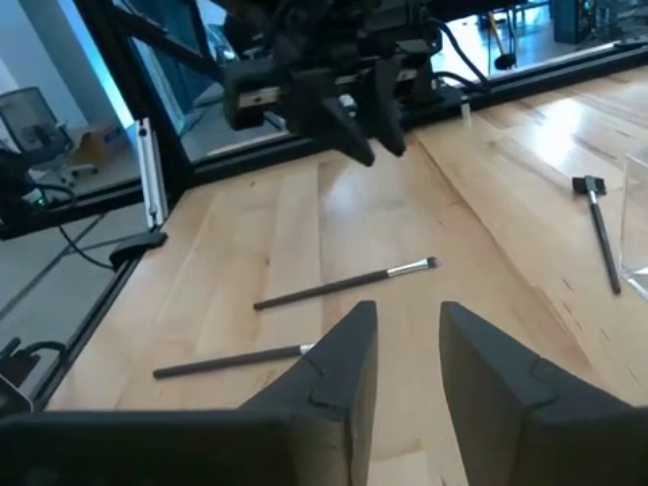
Q: To approach the handle at column 596, row 208 from its side facing away from the gripper, should you come in from the right or left, in the camera's view?
A: right
Q: Which of the two gets the larger horizontal pixel coordinate, the handle at column 596, row 208 or the dark-handled brush at column 380, row 276?
A: the handle
